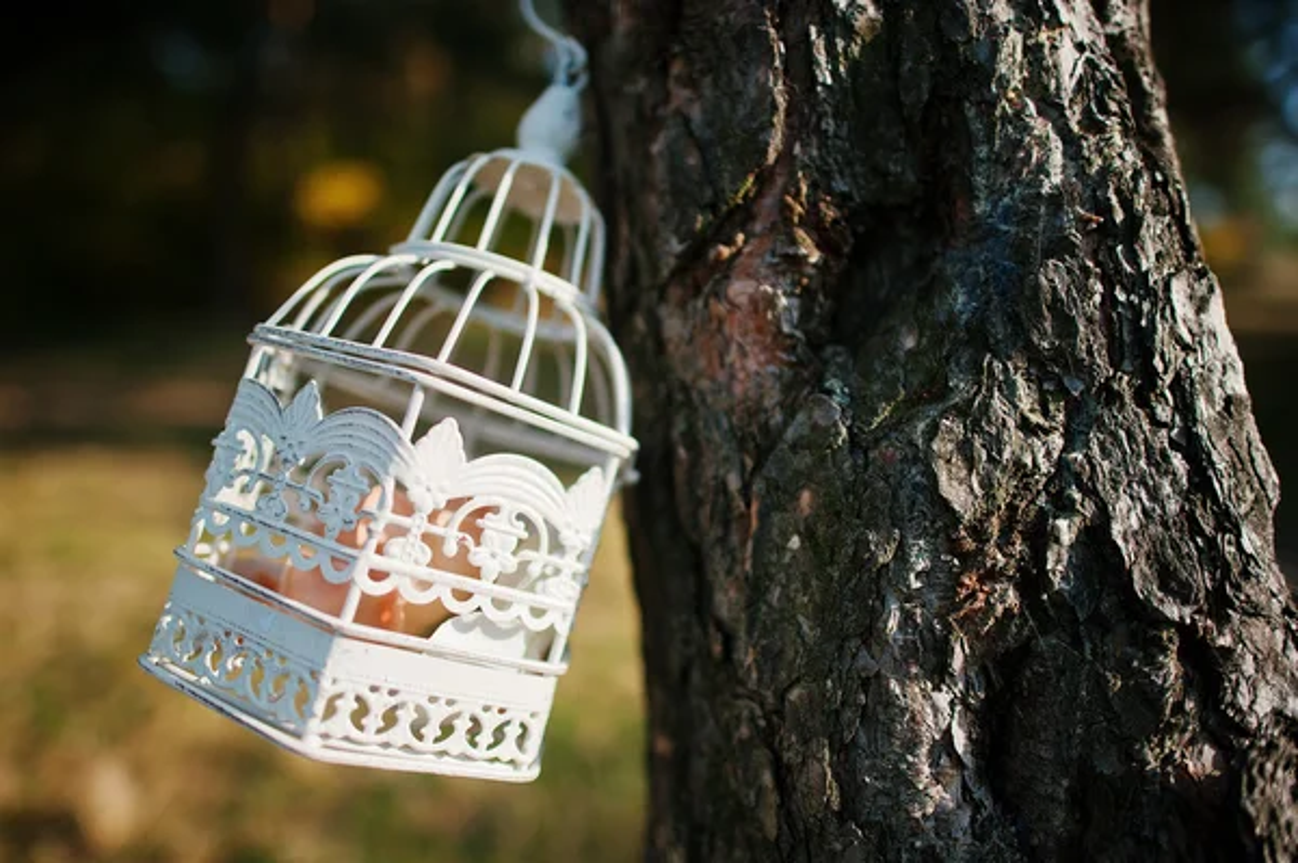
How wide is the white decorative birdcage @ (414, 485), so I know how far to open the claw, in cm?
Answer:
approx. 13.8 centimetres
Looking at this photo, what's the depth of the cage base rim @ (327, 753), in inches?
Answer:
approx. 22.0 inches
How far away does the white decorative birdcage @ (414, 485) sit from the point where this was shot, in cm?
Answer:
approx. 56.2 centimetres
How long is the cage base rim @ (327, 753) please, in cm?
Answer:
approx. 14.4 centimetres
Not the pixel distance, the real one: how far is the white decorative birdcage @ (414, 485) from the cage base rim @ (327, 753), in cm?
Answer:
approx. 9.4 centimetres
